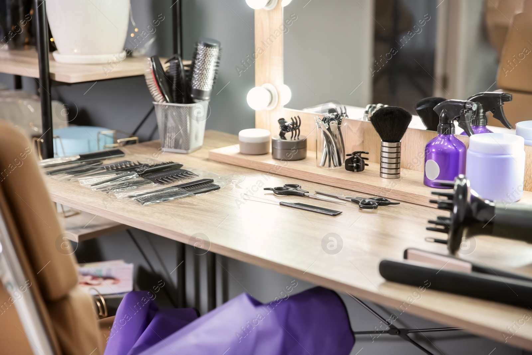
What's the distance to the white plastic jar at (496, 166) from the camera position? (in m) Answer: Approx. 1.340 m
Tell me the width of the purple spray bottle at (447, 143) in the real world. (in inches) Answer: Approx. 2.6 in
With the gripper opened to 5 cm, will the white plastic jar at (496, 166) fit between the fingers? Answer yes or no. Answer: No
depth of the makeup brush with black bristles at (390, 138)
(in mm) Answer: Approx. 1484 mm
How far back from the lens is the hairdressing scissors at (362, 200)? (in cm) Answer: Approx. 141.9 cm
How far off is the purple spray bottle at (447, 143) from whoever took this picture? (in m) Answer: Approx. 1.432 m
